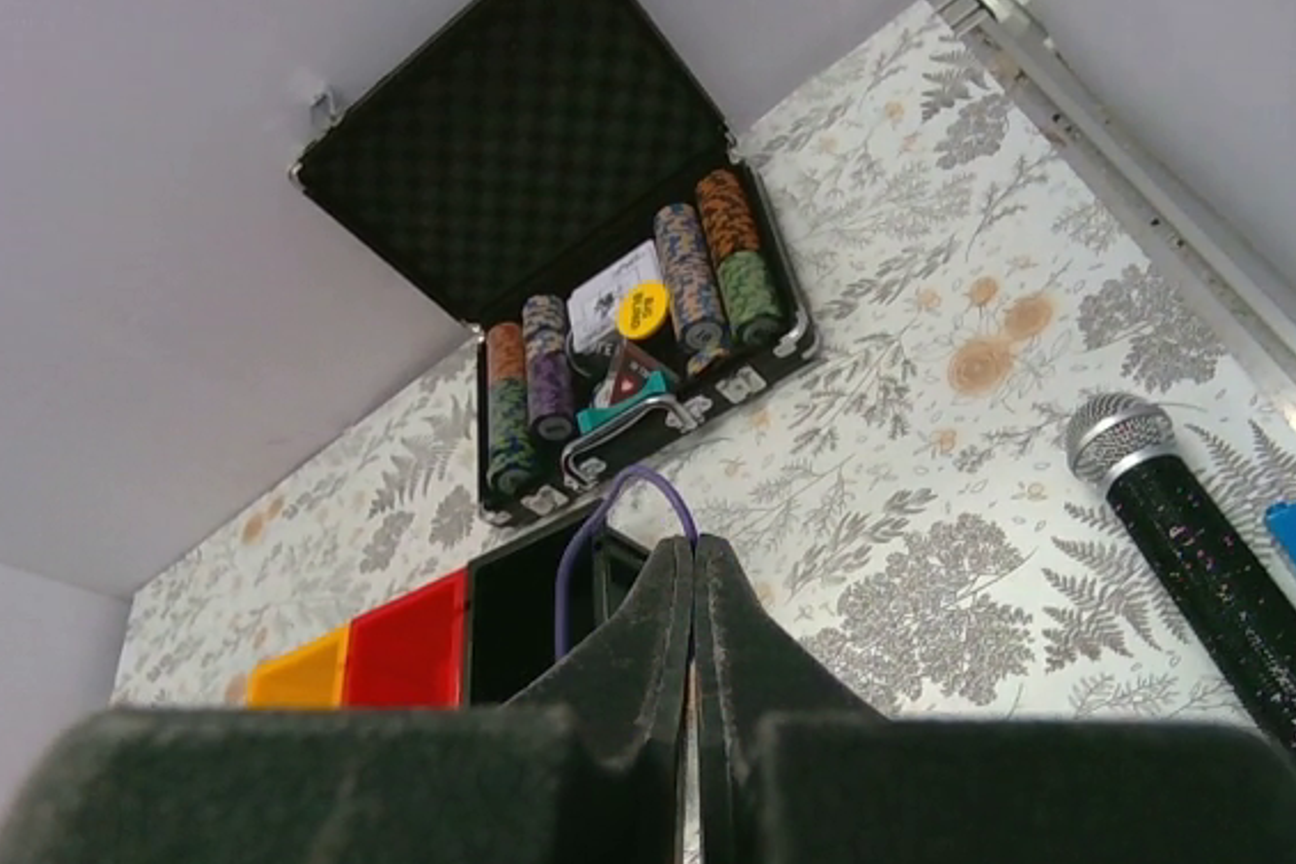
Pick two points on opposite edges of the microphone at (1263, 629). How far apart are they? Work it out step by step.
Actual size ≈ 3.8 cm
Edges: (1216, 662), (1295, 607)
Apparent size = √((1295 − 1216)² + (662 − 607)²) = 96 px
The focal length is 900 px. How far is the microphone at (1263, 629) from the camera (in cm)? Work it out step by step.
Depth = focal length × actual size ÷ apparent size = 900 × 3.8 ÷ 96 = 35.6 cm
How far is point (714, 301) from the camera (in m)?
0.659
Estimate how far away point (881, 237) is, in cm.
64.0
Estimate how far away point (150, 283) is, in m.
0.782
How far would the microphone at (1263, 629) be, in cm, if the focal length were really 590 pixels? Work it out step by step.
Depth = focal length × actual size ÷ apparent size = 590 × 3.8 ÷ 96 = 23.4 cm
